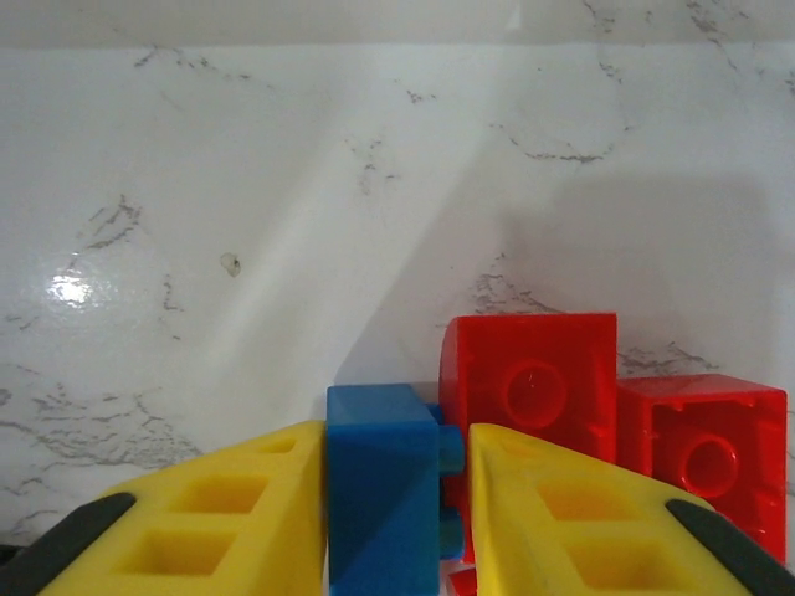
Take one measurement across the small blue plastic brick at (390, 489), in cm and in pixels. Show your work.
Real span ≈ 1.9 cm
Opposite edges: (327, 489), (440, 489)
Span in pixels = 440 − 327 = 113 px
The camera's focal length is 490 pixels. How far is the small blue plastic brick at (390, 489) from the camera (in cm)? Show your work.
Depth = focal length × real span / span in pixels = 490 × 1.9 / 113 = 8.2 cm
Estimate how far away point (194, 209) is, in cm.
10.6
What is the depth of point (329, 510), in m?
0.082
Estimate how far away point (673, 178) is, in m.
0.119
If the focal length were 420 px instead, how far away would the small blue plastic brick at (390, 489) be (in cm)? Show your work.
Depth = focal length × real span / span in pixels = 420 × 1.9 / 113 = 7.1 cm
